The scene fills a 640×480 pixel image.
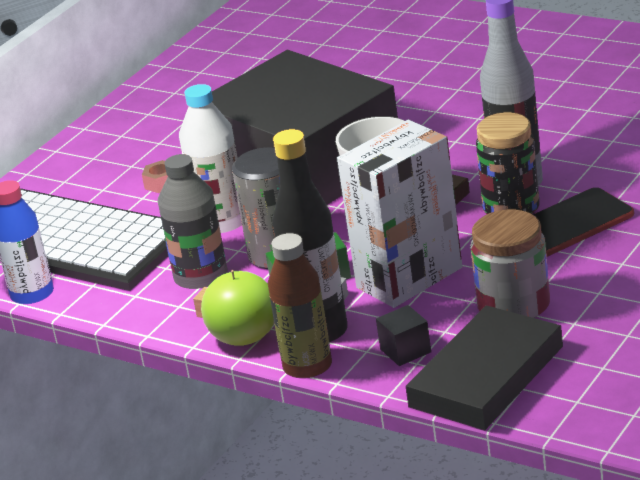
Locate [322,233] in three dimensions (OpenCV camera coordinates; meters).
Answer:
(0.003, -0.007, 2.033)

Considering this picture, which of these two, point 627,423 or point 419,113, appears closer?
point 627,423

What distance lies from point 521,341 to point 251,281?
28.9 centimetres

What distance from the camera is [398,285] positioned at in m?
2.125

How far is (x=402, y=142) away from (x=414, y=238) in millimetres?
102

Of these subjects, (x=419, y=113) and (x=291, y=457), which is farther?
(x=291, y=457)

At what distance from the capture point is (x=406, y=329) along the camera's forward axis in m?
2.028

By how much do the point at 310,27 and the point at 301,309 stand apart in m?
0.820

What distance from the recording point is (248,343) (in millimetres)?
2096

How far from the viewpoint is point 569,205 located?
224.5 centimetres

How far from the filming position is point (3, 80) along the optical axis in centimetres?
250.3

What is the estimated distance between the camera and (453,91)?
2529mm

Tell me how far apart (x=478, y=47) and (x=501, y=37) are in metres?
0.412

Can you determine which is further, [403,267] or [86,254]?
[86,254]

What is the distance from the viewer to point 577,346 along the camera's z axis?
2030 mm

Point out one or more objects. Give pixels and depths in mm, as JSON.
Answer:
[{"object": "box", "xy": [400, 212], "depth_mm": 2089}, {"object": "keyboard", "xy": [97, 240], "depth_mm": 2306}]

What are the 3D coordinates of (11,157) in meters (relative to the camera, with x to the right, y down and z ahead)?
(-0.389, -0.104, 2.542)

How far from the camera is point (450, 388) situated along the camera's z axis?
6.406 feet
